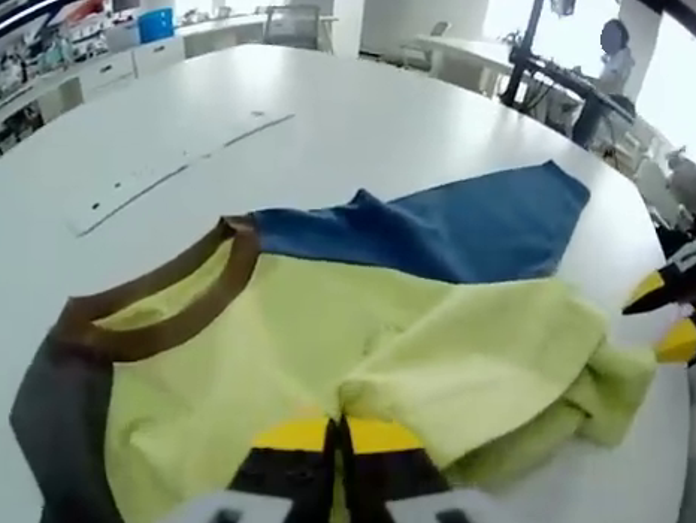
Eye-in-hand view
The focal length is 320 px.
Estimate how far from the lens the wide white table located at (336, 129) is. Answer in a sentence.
Seen from the camera, the wide white table located at (336, 129) lies at a depth of 35.7 centimeters.

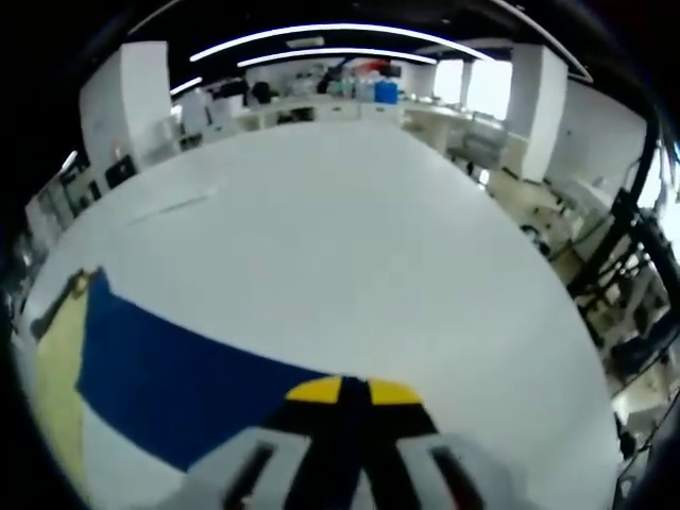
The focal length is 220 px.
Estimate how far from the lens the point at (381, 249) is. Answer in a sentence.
Seen from the camera, the point at (381, 249) lies at a depth of 21.8 centimeters.

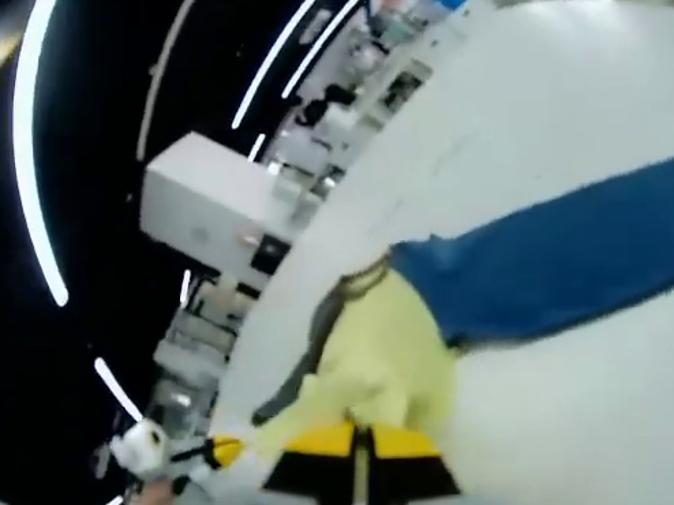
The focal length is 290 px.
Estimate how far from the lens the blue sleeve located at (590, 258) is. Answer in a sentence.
Seen from the camera, the blue sleeve located at (590, 258) lies at a depth of 14.7 centimeters.

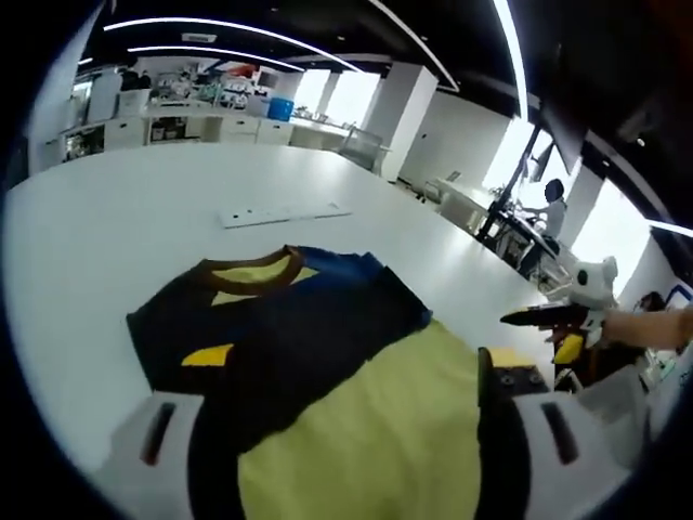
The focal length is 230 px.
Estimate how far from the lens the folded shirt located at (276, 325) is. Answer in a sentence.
Seen from the camera, the folded shirt located at (276, 325) lies at a depth of 20.4 centimeters.

